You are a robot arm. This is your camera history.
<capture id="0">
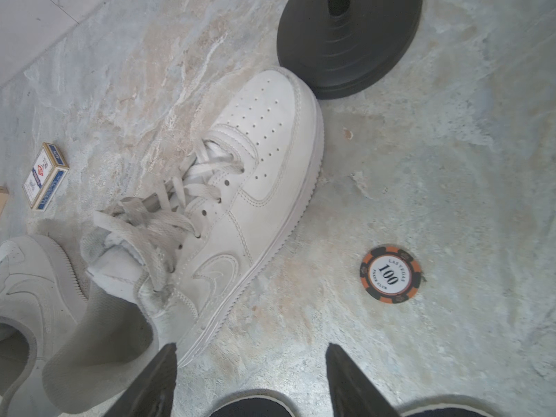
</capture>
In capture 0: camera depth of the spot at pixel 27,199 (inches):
15
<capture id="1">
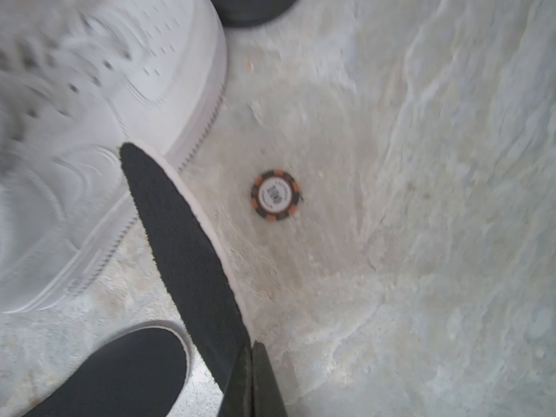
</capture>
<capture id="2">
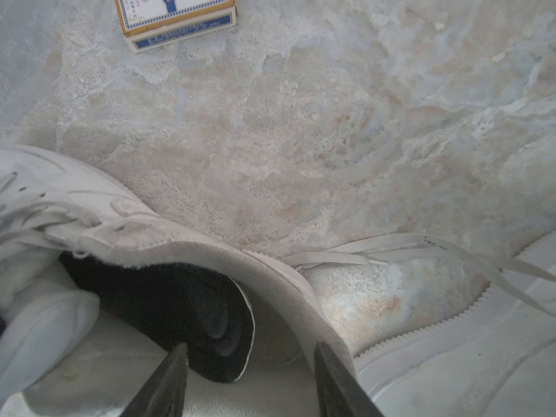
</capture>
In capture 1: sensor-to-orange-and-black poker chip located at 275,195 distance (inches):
8
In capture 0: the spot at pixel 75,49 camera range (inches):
15
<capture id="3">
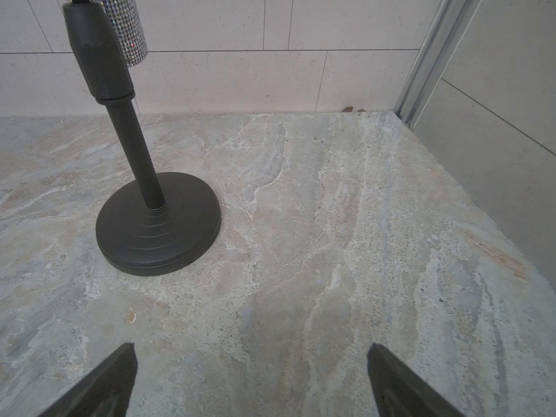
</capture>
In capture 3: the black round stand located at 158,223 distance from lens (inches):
8
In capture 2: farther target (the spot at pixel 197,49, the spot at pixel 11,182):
spot at pixel 197,49
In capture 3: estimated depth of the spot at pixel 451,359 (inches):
7
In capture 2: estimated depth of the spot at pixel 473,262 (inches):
8
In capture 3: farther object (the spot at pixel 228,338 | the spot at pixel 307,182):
spot at pixel 307,182
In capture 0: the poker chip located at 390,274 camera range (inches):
7
